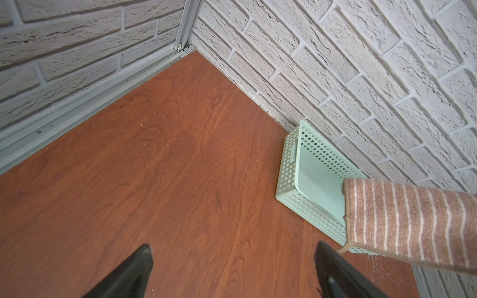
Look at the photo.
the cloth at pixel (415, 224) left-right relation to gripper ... right
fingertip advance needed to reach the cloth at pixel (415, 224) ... 0.130 m
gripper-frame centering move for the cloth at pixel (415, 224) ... right by 0.293 m, down by 0.133 m
